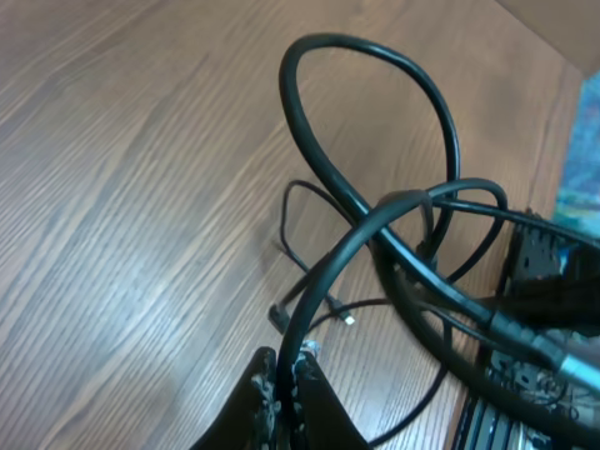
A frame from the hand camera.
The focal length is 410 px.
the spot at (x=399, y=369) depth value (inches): 18.3
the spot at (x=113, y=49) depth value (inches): 18.1
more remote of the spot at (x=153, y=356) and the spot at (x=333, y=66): spot at (x=333, y=66)
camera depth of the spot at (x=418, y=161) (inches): 22.6
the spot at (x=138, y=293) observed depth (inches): 15.3
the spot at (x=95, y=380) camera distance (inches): 13.9
